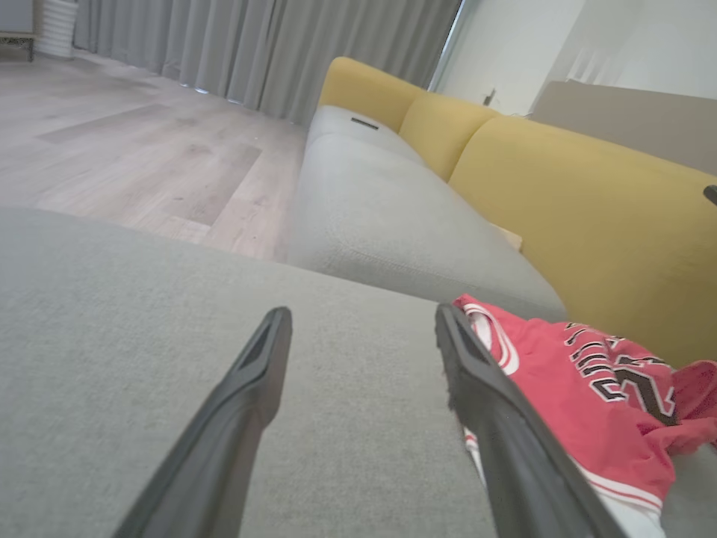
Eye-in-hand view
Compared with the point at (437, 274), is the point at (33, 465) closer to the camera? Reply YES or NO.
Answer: YES
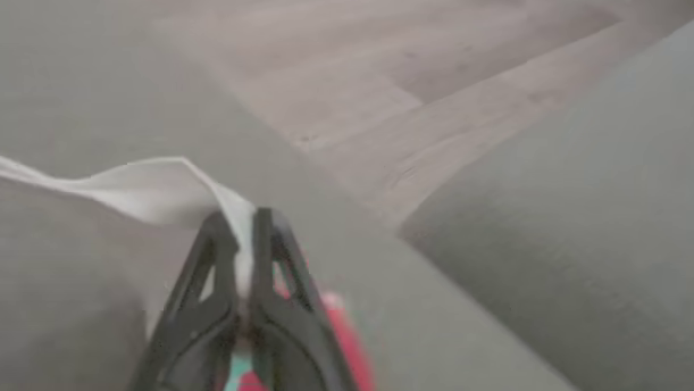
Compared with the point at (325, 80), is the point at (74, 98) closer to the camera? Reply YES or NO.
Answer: YES
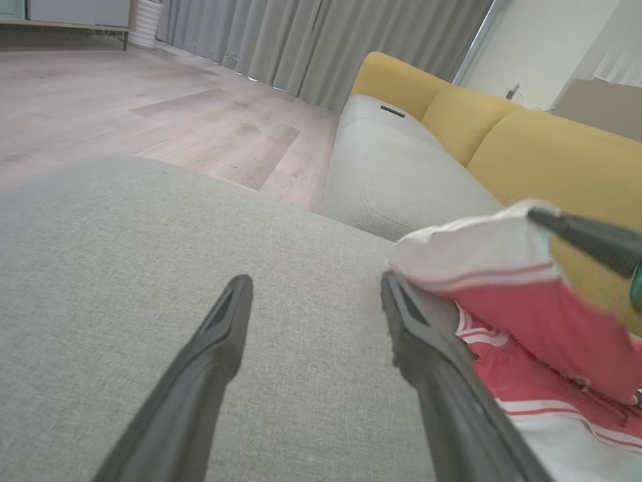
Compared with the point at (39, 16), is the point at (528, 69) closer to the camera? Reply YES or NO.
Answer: NO
